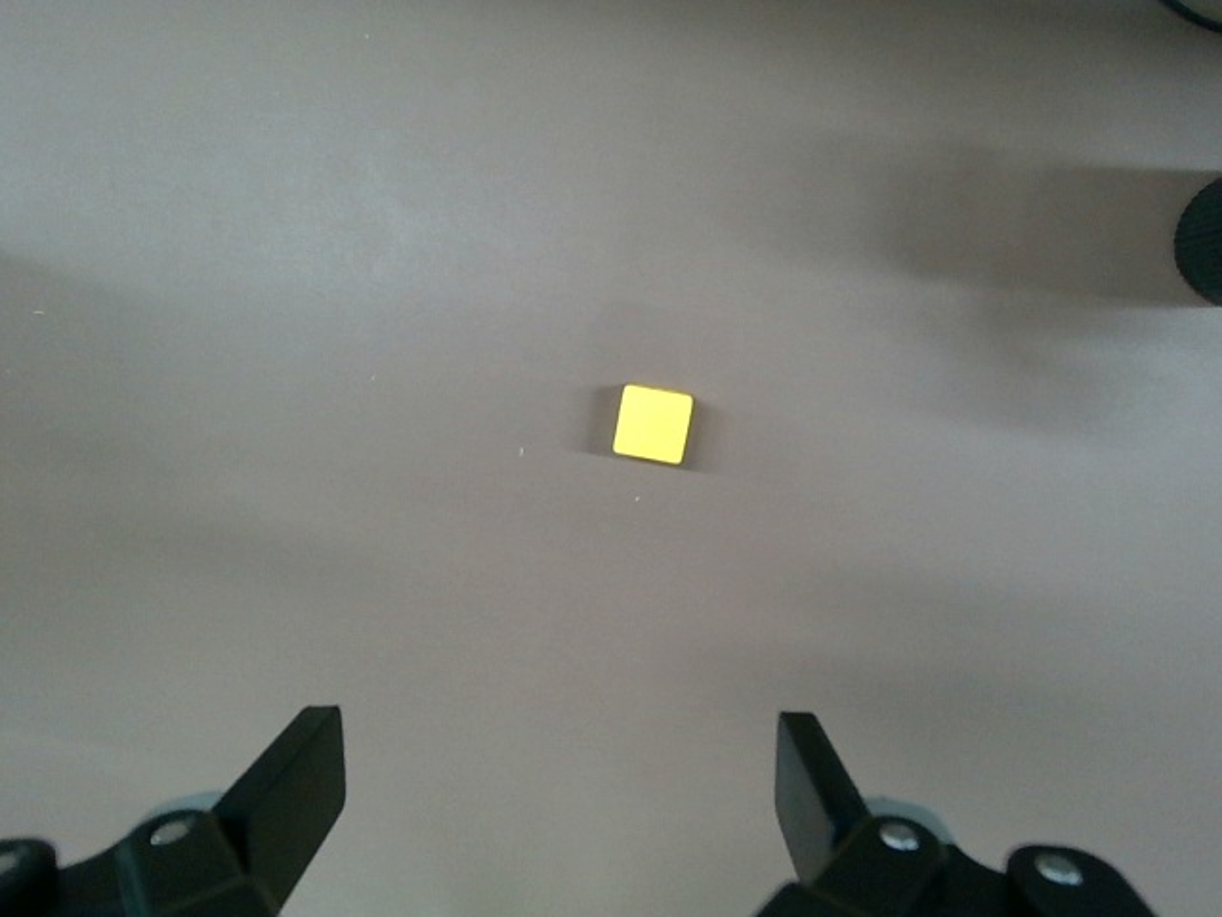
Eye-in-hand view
> What's the actual width across the yellow block?
5.0 cm
